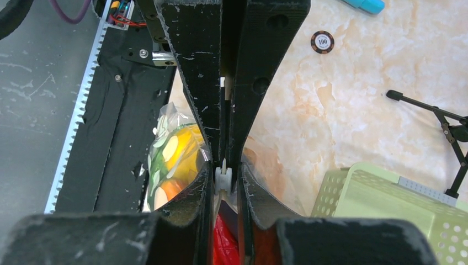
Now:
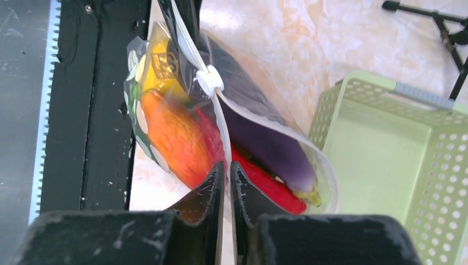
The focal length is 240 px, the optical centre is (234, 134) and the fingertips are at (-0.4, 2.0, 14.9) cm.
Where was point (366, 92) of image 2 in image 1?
[370, 179]
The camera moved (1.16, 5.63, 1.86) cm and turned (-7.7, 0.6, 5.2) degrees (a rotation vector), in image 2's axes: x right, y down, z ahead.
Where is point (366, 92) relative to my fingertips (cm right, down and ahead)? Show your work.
Match in image 1: (370, 179)
Lens distortion: small
Corrected for the turn = (370, 179) rotated by (7.7, -0.6, -5.2) degrees = (367, 134)
Parallax in y = 134 − 92 = 42 px
Pixels from centre = 134 − 134 = 0 px
Depth = (focal length × move down − pixels from centre × move ahead) / parallax = (240 × 5.63 − 0 × 1.86) / 42 = (1351.2 − 0) / 42 = 1351.2 / 42 = 32.2 cm
Right of the camera ≈ 18.0 cm
Down from the camera ≈ -5.6 cm
Offset = (right, down, depth) − fingertips = (18.0, -5.6, 32.2) − (-0.4, 2.0, 14.9) = (18.4, -7.6, 17.3) cm
If I closed now, would that point be between the fingertips? no
